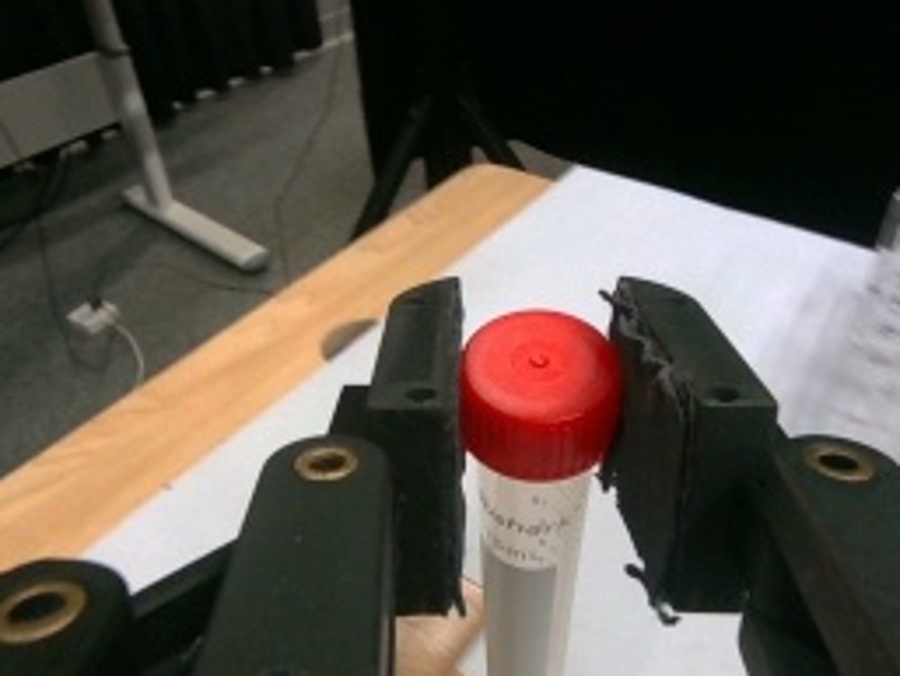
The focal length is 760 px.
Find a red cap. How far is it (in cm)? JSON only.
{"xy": [541, 366], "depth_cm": 9.3}
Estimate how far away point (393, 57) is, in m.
1.456
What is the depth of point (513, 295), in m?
0.487
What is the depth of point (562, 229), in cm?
54.6
